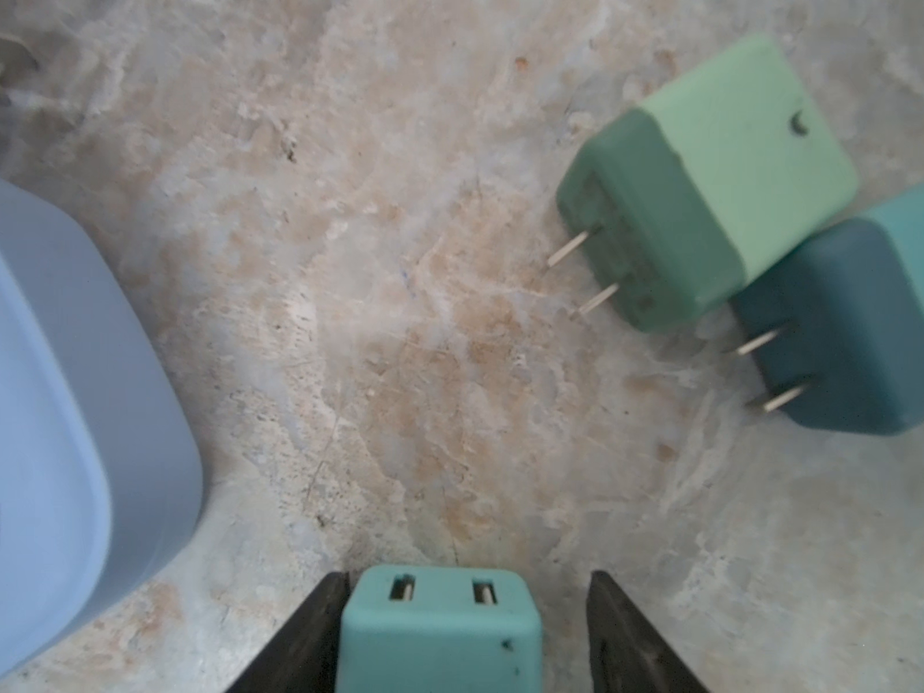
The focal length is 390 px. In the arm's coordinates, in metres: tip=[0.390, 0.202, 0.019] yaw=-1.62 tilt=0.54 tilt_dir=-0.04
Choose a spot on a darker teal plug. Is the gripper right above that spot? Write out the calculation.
Darker teal plug: pixel (908, 301)
Where the gripper would land: (453, 596)
Gap right in the image ≈ 0.088 m
Gap up in the image ≈ 0.062 m
Image right, in the arm's axes = (cos(yaw), sin(yaw)) = (cos(-1.62), sin(-1.62)) = (-0.049, -0.999)
Image up, in the arm's axes = (-sin(yaw), cos(yaw)) = (0.999, -0.049)
Move = gap right · image right + gap up · image up = 0.088 · (-0.049, -0.999) + 0.062 · (0.999, -0.049) = (0.058, -0.091) m
Goal = tip + move = (0.390, 0.202) + (0.058, -0.091) = (0.448, 0.111) m
Distance to move = √(0.058² + (-0.091)²) = 0.108 m
Lined up (within 0.02 m)? 0.108 ≥ 0.02, so no
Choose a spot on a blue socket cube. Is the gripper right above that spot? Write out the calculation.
Blue socket cube: pixel (14, 420)
Where the gripper would land: (453, 596)
Gap right in the image ≈ -0.077 m
Gap up in the image ≈ 0.041 m
Image right, in the arm's axes = (cos(yaw), sin(yaw)) = (cos(-1.62), sin(-1.62)) = (-0.049, -0.999)
Image up, in the arm's axes = (-sin(yaw), cos(yaw)) = (0.999, -0.049)
Move = gap right · image right + gap up · image up = -0.077 · (-0.049, -0.999) + 0.041 · (0.999, -0.049) = (0.045, 0.075) m
Goal = tip + move = (0.390, 0.202) + (0.045, 0.075) = (0.435, 0.277) m
Distance to move = √(0.045² + 0.075²) = 0.087 m
Lined up (within 0.02 m)? 0.087 ≥ 0.02, so no
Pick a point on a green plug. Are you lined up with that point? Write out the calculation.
Green plug: pixel (722, 179)
Where the gripper would land: (453, 596)
Gap right in the image ≈ 0.052 m
Gap up in the image ≈ 0.084 m
Image right, in the arm's axes = (cos(yaw), sin(yaw)) = (cos(-1.62), sin(-1.62)) = (-0.049, -0.999)
Image up, in the arm's axes = (-sin(yaw), cos(yaw)) = (0.999, -0.049)
Move = gap right · image right + gap up · image up = 0.052 · (-0.049, -0.999) + 0.084 · (0.999, -0.049) = (0.081, -0.056) m
Goal = tip + move = (0.390, 0.202) + (0.081, -0.056) = (0.471, 0.146) m
Distance to move = √(0.081² + (-0.056)²) = 0.098 m
Lined up (within 0.02 m)? 0.098 ≥ 0.02, so no
